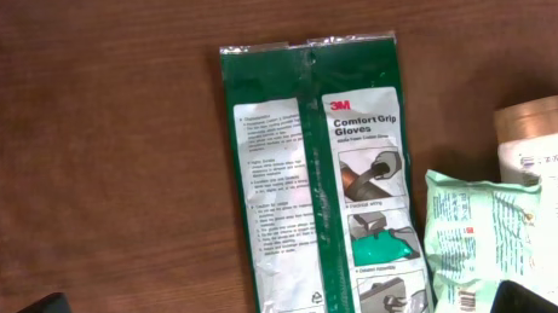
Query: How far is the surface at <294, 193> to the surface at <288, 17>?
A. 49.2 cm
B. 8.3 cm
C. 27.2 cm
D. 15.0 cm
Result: D
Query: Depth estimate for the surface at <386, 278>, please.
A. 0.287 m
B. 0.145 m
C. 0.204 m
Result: A
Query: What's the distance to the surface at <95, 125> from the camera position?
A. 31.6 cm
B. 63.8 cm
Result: A
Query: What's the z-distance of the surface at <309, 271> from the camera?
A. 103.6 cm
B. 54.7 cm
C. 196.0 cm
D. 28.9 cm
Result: D
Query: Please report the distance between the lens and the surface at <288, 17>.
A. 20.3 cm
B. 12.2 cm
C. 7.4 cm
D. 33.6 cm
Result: D
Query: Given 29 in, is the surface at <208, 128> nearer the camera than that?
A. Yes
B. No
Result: A
